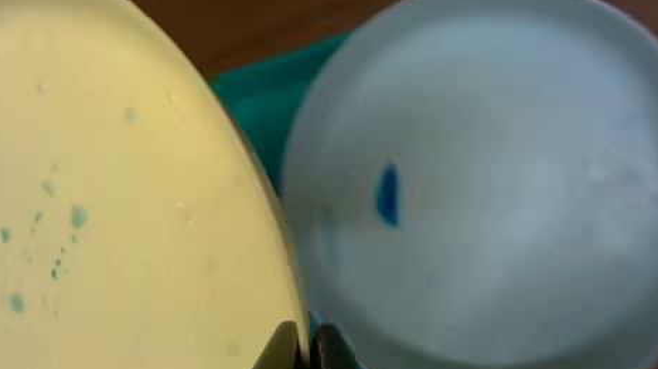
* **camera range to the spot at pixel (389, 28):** 23.5 cm
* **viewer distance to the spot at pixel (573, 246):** 19.5 cm
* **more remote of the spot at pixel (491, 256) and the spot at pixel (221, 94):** The spot at pixel (221, 94)
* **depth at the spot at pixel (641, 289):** 18.2 cm
